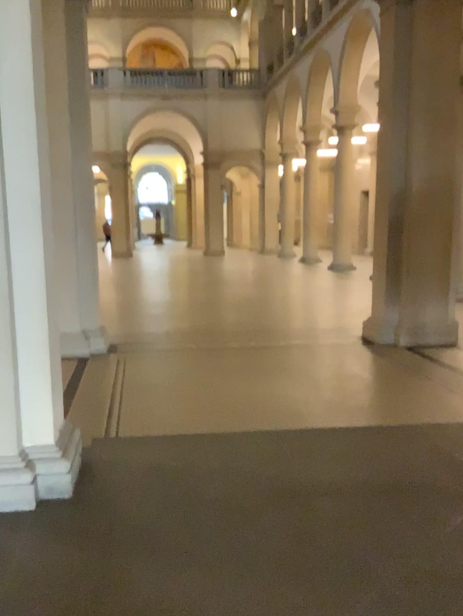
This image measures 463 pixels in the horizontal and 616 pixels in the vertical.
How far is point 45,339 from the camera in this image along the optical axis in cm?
424

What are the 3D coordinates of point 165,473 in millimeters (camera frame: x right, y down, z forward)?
(-405, 1018, 4436)

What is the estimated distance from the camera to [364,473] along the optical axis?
4420 millimetres

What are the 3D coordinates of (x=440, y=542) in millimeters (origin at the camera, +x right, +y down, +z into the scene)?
(1004, 1127, 3479)

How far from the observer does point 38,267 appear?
4119 millimetres

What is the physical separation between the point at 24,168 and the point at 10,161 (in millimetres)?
83

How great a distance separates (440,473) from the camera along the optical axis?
440 cm

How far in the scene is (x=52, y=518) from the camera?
377cm

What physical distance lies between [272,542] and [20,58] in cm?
282

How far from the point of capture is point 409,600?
115 inches

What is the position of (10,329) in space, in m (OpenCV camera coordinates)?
(-1.21, 0.12, 4.00)

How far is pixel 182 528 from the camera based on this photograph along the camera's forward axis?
3.64 metres

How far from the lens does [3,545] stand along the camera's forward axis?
3.44 metres

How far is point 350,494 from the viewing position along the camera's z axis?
4098 mm
